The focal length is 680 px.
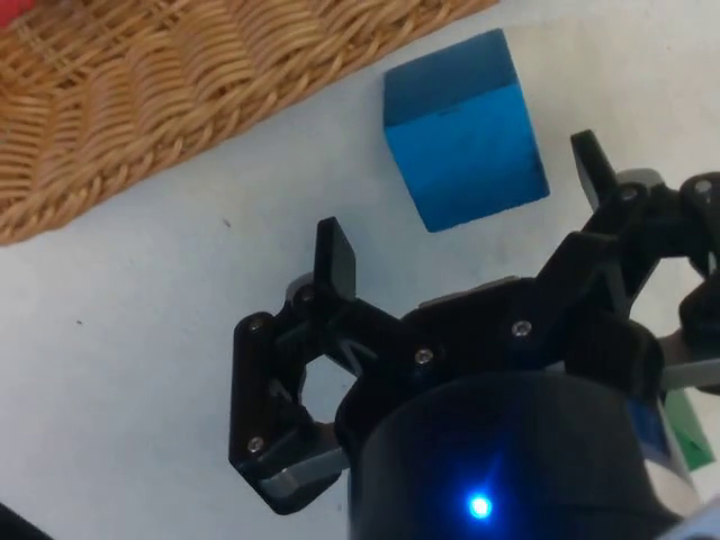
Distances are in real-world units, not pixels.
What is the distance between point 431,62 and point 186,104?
96 mm

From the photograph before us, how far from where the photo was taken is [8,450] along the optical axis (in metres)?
0.452

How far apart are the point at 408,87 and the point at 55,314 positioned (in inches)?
9.12

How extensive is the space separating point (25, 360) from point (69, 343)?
3.3 cm

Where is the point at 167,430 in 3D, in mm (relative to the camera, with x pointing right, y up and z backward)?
(-123, -93, -433)

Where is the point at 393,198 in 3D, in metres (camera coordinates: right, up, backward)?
(0.014, 0.039, -0.315)

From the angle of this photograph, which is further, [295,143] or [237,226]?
[237,226]

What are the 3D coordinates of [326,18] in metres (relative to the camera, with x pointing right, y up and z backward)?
(-0.011, 0.081, -0.212)

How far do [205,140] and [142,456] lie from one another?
293 mm

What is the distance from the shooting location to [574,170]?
302mm

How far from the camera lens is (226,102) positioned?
0.217 m

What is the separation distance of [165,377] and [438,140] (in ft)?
0.782

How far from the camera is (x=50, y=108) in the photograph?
0.272 m

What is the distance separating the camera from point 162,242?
1.099 ft

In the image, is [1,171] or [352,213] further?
[352,213]

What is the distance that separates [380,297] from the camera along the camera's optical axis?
0.355m

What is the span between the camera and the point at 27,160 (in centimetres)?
25.9

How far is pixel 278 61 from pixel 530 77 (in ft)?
0.367

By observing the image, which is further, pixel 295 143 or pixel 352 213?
pixel 352 213

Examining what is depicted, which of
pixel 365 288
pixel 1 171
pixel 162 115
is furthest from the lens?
pixel 365 288

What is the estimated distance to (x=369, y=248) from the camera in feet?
1.095

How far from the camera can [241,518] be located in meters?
0.497

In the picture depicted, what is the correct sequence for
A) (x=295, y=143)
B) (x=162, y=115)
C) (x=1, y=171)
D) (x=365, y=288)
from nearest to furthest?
(x=162, y=115) → (x=1, y=171) → (x=295, y=143) → (x=365, y=288)
